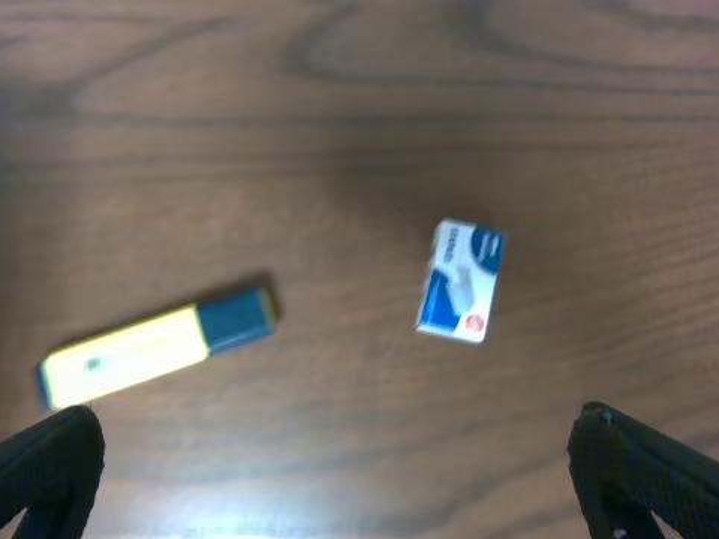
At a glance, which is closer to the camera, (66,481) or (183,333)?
(66,481)

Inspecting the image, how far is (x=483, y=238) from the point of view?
23.5cm

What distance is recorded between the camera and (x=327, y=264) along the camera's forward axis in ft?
0.805

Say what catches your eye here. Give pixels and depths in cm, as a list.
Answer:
- highlighter (155,348): 22.2 cm

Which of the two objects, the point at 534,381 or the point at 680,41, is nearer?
the point at 534,381

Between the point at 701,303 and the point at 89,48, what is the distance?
34.8 centimetres

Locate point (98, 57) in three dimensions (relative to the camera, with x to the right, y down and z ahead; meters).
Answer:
(-0.143, -0.116, 0.256)

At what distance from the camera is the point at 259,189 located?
0.818 feet

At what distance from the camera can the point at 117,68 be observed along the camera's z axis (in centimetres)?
25.5

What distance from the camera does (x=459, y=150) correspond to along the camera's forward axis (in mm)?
257

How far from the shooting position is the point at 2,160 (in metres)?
0.245

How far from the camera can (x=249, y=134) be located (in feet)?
0.831

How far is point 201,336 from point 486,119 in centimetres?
18.3

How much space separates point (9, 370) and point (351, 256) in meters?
0.180

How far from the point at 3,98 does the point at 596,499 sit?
316 millimetres

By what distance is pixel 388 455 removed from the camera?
0.768ft

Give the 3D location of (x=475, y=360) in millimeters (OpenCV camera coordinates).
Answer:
(56, 44, 242)

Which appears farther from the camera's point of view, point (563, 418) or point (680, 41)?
point (680, 41)
